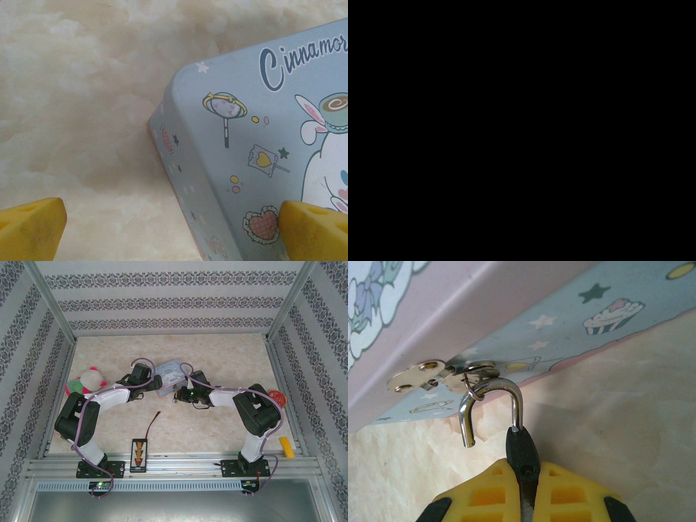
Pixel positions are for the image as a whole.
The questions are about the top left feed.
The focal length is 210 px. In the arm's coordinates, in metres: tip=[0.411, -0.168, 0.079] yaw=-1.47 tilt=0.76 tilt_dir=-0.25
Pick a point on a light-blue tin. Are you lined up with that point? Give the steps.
Light-blue tin: pixel (244, 136)
Spot straight below the gripper: (143, 201)
Gap right in the image ≈ 0.031 m
Gap up in the image ≈ 0.033 m
Image right, in the arm's axes = (cos(yaw), sin(yaw)) = (cos(-1.47), sin(-1.47)) = (0.101, -0.995)
Image up, in the arm's axes = (-sin(yaw), cos(yaw)) = (0.995, 0.101)
Move = gap right × image right + gap up × image up = 0.031 × (0.101, -0.995) + 0.033 × (0.995, 0.101) = (0.036, -0.028) m
Target = tip + move = (0.411, -0.168) + (0.036, -0.028) = (0.447, -0.196) m
Distance to move = √(0.036² + (-0.028)²) = 0.046 m
Lined up (within 0.02 m)? 0.046 ≥ 0.02, so no
